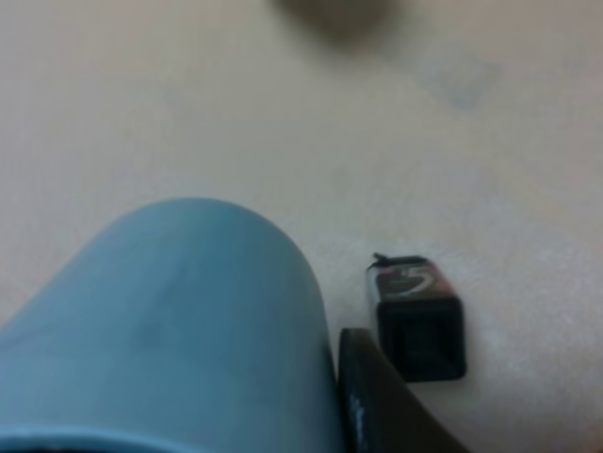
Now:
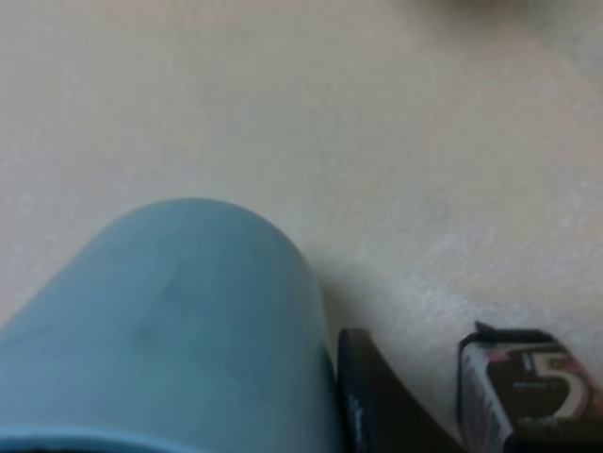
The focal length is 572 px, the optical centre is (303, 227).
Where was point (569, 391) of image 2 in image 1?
[423, 281]
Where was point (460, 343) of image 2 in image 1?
[366, 269]
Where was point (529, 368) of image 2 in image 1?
[403, 274]
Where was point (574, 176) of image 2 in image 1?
[427, 150]
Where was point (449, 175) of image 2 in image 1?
[348, 156]
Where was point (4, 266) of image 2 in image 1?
[51, 242]
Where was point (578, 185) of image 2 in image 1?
[430, 156]
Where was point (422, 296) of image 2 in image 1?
[339, 240]
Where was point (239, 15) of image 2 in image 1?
[202, 61]
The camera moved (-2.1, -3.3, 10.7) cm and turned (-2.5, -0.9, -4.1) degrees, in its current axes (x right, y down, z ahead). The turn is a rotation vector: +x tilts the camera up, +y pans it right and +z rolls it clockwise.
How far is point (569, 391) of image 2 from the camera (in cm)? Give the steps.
Same point in image 1: (423, 281)
Lens distortion: small
With the camera's turn undone = (423, 281) rotated by (2.5, 0.9, 4.1) degrees = (429, 265)
Shift in x = 429 − 569 = -140 px
Pixels from centre = 429 − 303 = 126 px
Depth = (focal length × move right − pixels from centre × move ahead) / shift = (572 × (-2.1) − 126 × 10.7) / (-140) = (-1201.2 − 1348.2) / (-140) = -2549.4 / (-140) = 18.2 cm
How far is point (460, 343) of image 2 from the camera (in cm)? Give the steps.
Same point in image 1: (366, 269)
Lens distortion: small
With the camera's turn undone = (366, 269) rotated by (2.5, 0.9, 4.1) degrees = (373, 249)
Shift in y = 249 − 343 = -94 px
Pixels from centre = 249 − 227 = 22 px
Depth = (focal length × move down − pixels from centre × move ahead) / shift = (572 × (-3.3) − 22 × 10.7) / (-94) = (-1887.6 − 235.4) / (-94) = -2123 / (-94) = 22.6 cm
